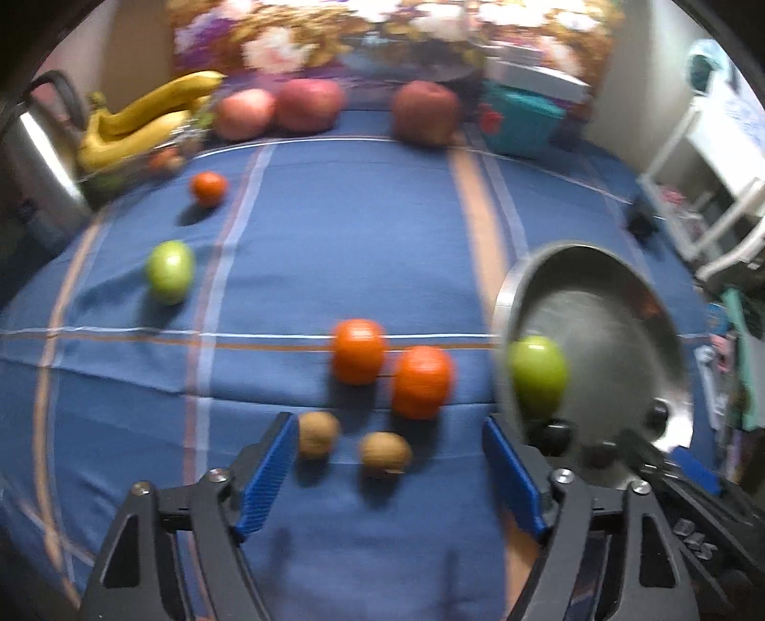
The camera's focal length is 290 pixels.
> Seen from the camera, in which direction would pushing the green fruit at (171, 262) sideways first bring it nearer to the small tan fruit at (320, 428): right or left?
right
> In top-left-origin pixel coordinates, would checking whether the y of the small tan fruit at (320, 428) is below the y of the green fruit at (171, 262) numerically return true?
no
> Someone behind the camera is looking at the small orange at (359, 346). Which way should they turn their head to see the green fruit at (171, 262), left or right?
left
